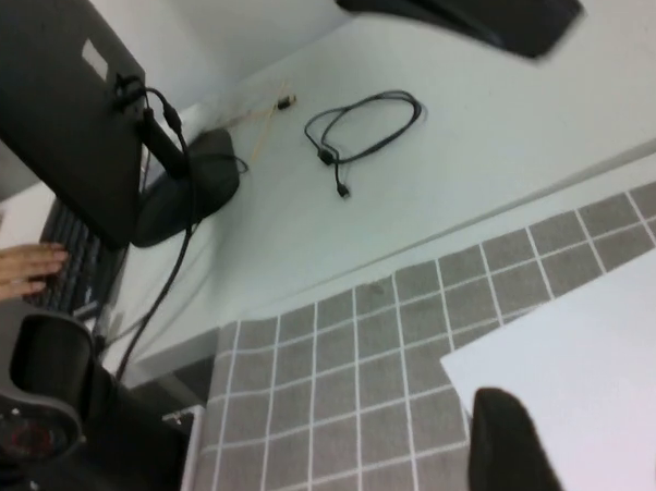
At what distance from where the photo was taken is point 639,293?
42.9 centimetres

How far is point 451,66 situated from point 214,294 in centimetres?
37.3

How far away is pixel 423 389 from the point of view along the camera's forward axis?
468 millimetres

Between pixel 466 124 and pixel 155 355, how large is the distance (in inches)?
15.62

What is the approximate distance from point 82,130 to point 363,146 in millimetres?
303

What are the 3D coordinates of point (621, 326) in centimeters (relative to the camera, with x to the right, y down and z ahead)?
(18.6, 5.1, 42.0)

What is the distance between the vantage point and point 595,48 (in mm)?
641

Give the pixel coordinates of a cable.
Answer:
[366,127]

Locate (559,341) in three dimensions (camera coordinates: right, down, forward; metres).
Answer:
(0.153, 0.063, 0.437)

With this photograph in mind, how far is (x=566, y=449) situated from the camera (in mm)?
392

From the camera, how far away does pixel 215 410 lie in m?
0.567

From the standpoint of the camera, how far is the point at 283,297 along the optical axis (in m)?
0.630

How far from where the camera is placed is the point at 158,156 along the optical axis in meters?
0.940

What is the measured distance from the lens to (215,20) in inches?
42.73

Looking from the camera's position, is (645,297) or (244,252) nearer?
(645,297)

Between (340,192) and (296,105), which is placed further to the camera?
(296,105)

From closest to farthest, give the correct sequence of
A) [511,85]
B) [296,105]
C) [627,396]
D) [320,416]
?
[627,396] → [320,416] → [511,85] → [296,105]

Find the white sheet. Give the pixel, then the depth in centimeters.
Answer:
(594, 353), 41.7 centimeters

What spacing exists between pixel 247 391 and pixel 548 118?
0.363 meters
